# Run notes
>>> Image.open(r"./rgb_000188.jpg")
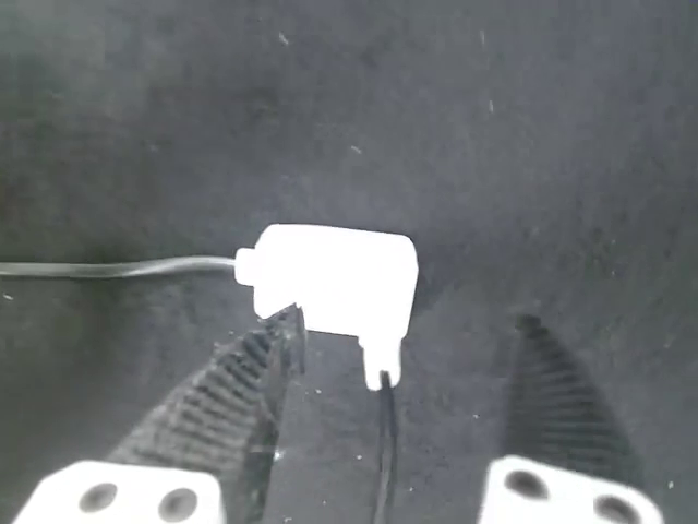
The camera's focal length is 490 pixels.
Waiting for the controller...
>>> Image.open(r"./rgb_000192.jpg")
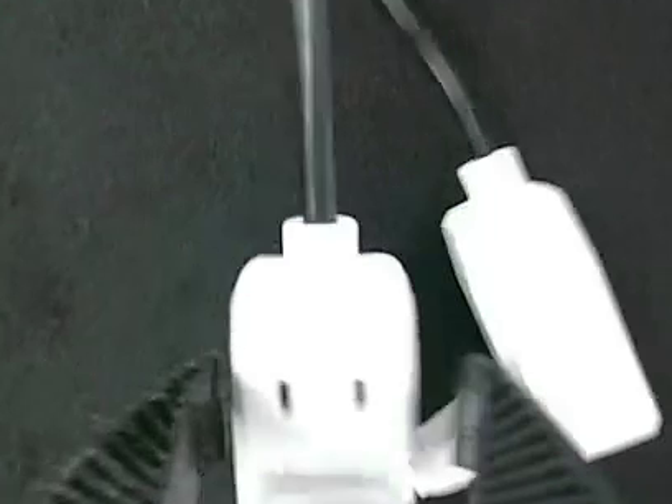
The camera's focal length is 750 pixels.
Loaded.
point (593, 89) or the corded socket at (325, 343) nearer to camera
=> The corded socket at (325, 343) is closest.
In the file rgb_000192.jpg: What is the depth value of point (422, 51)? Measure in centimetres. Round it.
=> Close to 15 cm.
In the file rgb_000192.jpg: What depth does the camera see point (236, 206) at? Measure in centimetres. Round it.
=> Depth: 15 cm.
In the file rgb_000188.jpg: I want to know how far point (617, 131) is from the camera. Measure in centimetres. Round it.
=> I'd estimate 15 cm.
